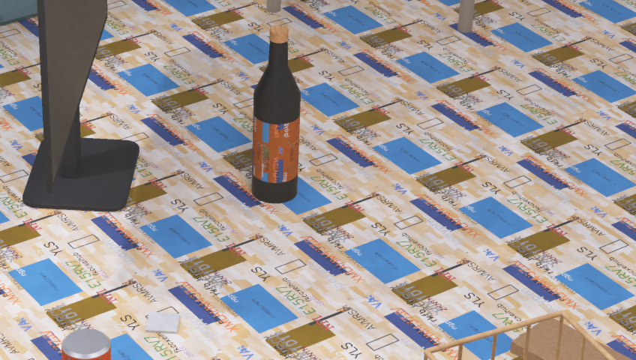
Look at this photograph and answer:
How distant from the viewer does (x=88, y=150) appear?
10.161 feet

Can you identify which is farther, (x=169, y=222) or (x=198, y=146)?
(x=198, y=146)

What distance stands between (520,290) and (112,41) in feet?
3.463

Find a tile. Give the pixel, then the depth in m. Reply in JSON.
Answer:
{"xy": [163, 322], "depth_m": 2.693}

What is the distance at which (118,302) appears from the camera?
2739mm

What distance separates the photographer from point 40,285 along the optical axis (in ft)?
9.087

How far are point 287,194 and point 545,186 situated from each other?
44.1 centimetres

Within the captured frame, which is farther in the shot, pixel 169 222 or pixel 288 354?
pixel 169 222

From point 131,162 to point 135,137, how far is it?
101 millimetres

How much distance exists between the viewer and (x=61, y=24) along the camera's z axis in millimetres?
2722

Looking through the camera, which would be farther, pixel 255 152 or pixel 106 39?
pixel 106 39

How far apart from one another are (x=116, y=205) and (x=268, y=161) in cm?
25.6

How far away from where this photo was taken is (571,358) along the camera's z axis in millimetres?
2627

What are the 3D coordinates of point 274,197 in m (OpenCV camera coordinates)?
(-0.071, 0.029, 2.987)

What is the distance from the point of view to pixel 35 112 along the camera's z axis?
3.220 meters

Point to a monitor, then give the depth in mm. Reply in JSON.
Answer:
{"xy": [64, 82], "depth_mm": 2772}

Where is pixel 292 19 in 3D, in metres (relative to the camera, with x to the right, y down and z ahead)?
(-0.049, -0.316, 3.574)

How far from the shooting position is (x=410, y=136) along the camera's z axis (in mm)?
3199

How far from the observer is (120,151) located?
309.7cm
